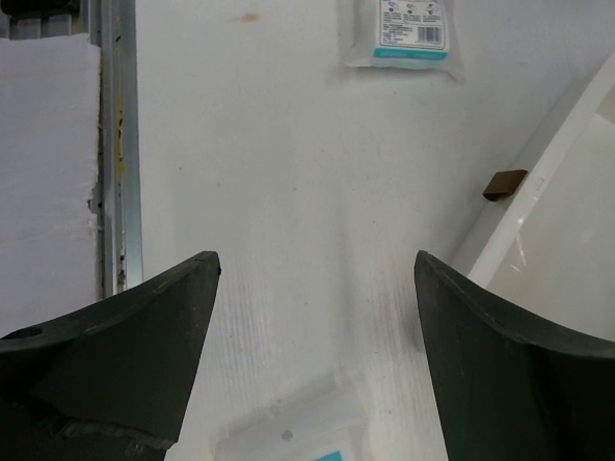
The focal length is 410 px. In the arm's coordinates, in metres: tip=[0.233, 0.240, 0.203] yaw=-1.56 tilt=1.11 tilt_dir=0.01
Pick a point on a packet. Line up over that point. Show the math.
Packet: at (410, 15)
Where the gripper would land: (325, 288)
Offset right in the picture ≈ 0.067 m
Offset up in the picture ≈ 0.214 m
Picture right, in the arm's axes = (cos(yaw), sin(yaw)) = (cos(-1.56), sin(-1.56)) = (0.011, -1.000)
Picture up, in the arm's axes = (-sin(yaw), cos(yaw)) = (1.000, 0.011)
Move = offset right × picture right + offset up × picture up = 0.067 × (0.011, -1.000) + 0.214 × (1.000, 0.011) = (0.215, -0.065) m
Target = tip + move = (0.233, 0.240) + (0.215, -0.065) = (0.448, 0.175) m
Length of the move = √(0.215² + (-0.065)²) = 0.225 m
Lined up before moving (within 0.02 m)? 0.225 ≥ 0.02, so no
